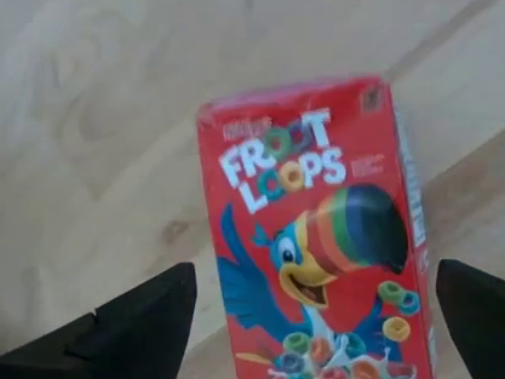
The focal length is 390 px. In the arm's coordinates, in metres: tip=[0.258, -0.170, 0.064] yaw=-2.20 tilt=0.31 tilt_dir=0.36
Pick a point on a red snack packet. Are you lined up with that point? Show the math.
Red snack packet: at (314, 190)
Where the gripper would land: (332, 240)
Gap right in the picture ≈ -0.007 m
Gap up in the picture ≈ 0.018 m
Picture right, in the arm's axes = (cos(yaw), sin(yaw)) = (cos(-2.20), sin(-2.20)) = (-0.589, -0.808)
Picture up, in the arm's axes = (-sin(yaw), cos(yaw)) = (0.808, -0.589)
Move = gap right × picture right + gap up × picture up = -0.007 × (-0.589, -0.808) + 0.018 × (0.808, -0.589) = (0.019, -0.005) m
Goal = tip + move = (0.258, -0.170) + (0.019, -0.005) = (0.277, -0.175) m
Distance to move = √(0.019² + (-0.005)²) = 0.01965 m
Lined up (within 0.02 m)? 0.01965 < 0.02, so yes
